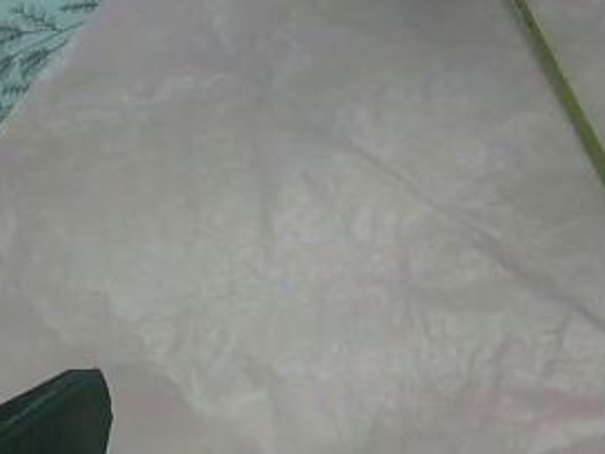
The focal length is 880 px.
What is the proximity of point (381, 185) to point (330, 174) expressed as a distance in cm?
2.4

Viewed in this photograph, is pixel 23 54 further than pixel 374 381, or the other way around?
pixel 23 54

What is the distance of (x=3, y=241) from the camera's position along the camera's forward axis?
0.41 m

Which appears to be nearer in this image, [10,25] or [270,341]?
[270,341]

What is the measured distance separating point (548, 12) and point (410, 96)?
0.252 ft

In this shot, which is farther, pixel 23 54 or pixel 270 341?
pixel 23 54

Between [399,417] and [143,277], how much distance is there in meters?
0.13

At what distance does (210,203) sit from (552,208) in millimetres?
159

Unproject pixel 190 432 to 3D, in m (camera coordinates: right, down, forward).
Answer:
(-0.050, 0.092, 0.390)

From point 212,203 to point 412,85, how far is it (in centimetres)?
10.8

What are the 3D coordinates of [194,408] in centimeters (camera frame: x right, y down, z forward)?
(-4.8, 8.2, 39.2)

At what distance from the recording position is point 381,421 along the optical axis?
0.39 meters

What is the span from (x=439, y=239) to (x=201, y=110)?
12.6cm

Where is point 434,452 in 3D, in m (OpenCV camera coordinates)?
(0.061, 0.103, 0.390)

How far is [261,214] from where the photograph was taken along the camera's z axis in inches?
16.10

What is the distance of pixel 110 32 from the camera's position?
0.42m

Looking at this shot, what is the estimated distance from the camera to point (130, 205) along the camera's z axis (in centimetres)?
41.1

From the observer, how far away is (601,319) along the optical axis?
0.39 m

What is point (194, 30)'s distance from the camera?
42.1 centimetres

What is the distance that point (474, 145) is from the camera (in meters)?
0.41

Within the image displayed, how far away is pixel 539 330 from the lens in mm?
395
